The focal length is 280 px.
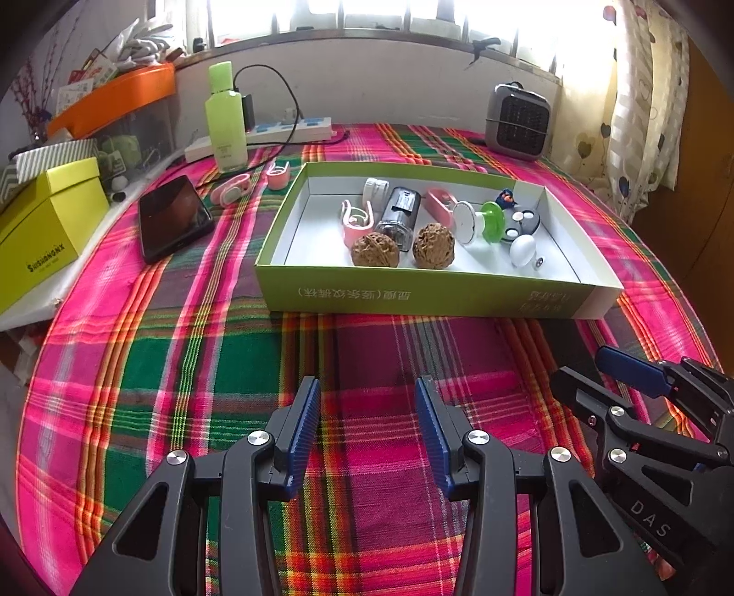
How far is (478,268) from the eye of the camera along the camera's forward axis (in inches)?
7.52

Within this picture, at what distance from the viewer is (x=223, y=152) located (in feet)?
0.94

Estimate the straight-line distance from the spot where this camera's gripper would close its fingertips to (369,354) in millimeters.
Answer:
21

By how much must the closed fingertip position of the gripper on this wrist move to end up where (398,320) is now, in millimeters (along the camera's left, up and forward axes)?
(-18, 30, 30)

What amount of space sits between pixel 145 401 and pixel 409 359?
0.506ft

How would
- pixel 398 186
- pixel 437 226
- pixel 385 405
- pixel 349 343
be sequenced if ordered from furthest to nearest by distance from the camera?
pixel 398 186, pixel 437 226, pixel 349 343, pixel 385 405

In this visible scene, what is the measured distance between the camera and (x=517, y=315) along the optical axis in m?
0.16

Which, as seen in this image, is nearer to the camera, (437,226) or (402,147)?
(437,226)

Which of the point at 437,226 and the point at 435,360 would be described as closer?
the point at 435,360

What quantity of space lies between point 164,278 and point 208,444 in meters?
0.14

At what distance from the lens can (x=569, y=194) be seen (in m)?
0.32

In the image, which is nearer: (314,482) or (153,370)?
(314,482)

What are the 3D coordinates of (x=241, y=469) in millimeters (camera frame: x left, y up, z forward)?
(34, -43, 62)

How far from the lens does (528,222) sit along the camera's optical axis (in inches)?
7.86

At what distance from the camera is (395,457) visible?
0.370 feet

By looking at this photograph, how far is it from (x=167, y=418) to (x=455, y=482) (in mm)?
140

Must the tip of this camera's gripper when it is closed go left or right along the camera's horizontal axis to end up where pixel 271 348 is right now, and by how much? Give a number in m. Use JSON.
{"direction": "left", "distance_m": 0.052}

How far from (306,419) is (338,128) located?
1.684 ft

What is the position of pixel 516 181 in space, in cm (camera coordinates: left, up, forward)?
(-14.6, 12.8, 22.8)

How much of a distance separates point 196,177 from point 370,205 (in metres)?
0.28

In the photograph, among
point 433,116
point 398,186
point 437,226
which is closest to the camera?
point 437,226

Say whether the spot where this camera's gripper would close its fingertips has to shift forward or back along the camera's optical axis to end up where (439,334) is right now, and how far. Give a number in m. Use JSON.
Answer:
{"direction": "forward", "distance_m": 0.025}

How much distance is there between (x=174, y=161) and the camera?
38.2cm

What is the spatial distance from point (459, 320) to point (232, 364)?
0.435 ft

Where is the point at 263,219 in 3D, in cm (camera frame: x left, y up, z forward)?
(9.0, 8.0, 22.5)

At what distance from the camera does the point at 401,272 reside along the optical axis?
0.14 m

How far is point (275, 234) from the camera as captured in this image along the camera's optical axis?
0.16 meters
